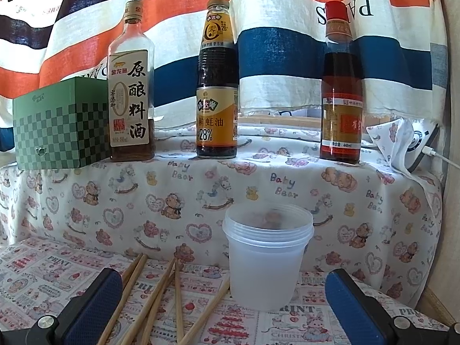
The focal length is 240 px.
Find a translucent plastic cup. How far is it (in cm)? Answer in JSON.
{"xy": [265, 262], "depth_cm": 22.6}
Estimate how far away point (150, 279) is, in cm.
30.3
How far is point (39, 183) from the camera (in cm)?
34.5
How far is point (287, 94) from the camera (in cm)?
27.6
